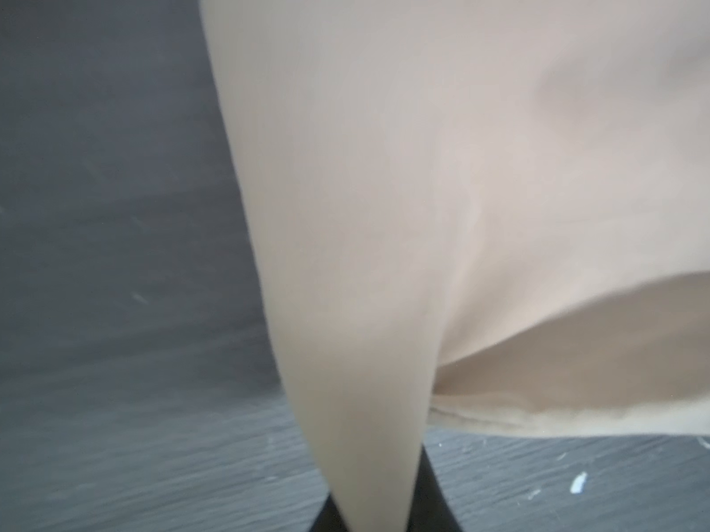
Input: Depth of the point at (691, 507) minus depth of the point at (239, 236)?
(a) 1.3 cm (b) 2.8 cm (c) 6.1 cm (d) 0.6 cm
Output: (b) 2.8 cm
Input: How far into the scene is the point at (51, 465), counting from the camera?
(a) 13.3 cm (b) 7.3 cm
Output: (a) 13.3 cm
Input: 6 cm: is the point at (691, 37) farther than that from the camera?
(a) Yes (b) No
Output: (a) Yes
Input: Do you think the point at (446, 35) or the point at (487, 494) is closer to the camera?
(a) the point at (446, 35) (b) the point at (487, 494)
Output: (a) the point at (446, 35)
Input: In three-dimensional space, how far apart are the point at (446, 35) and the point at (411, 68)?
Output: 1.5 cm
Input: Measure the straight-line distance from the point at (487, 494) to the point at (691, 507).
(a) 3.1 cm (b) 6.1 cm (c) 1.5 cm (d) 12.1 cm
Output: (d) 12.1 cm
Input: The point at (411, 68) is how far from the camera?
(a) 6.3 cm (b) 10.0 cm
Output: (b) 10.0 cm
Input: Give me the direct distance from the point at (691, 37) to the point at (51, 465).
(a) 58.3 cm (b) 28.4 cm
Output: (b) 28.4 cm
